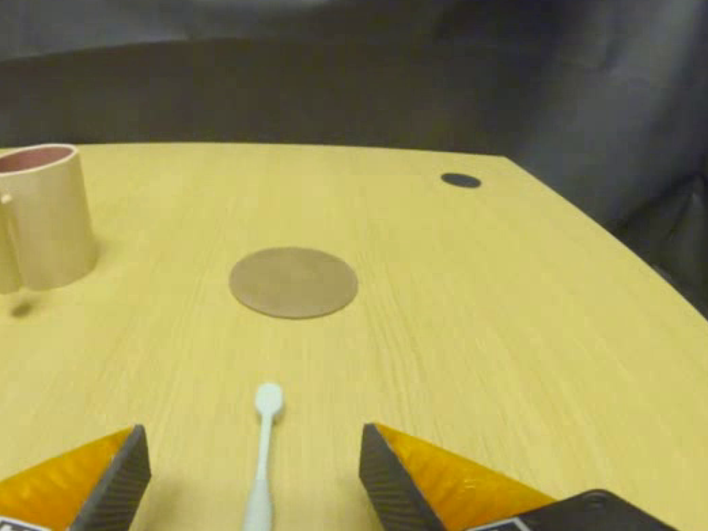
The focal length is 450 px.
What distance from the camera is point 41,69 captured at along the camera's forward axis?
0.523 m

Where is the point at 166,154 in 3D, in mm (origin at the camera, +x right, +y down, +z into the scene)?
(-270, -186, 577)

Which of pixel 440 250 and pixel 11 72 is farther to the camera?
pixel 11 72

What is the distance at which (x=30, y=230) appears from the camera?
0.752ft

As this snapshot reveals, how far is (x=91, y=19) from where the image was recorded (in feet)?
1.607

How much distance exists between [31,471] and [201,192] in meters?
0.402

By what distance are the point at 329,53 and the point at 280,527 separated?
629 mm

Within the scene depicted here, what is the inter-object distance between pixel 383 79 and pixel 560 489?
2.001ft

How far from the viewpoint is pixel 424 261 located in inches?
14.11

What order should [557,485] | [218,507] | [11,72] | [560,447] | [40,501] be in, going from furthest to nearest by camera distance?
[11,72], [560,447], [557,485], [218,507], [40,501]

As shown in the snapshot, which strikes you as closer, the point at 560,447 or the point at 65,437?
the point at 65,437

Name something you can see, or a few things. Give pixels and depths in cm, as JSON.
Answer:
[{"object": "desktop", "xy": [544, 352], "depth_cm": 26.5}, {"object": "round brown coaster", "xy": [292, 281], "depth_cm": 30.8}, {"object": "cup", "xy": [34, 216], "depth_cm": 22.7}]

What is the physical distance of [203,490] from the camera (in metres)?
0.156

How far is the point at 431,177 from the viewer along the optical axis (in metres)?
0.557

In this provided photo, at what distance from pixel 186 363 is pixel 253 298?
7.6cm

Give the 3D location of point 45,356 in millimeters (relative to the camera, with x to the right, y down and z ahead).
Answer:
(-177, 65, 204)

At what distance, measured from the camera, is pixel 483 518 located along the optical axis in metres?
0.092

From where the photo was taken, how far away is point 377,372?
9.40 inches
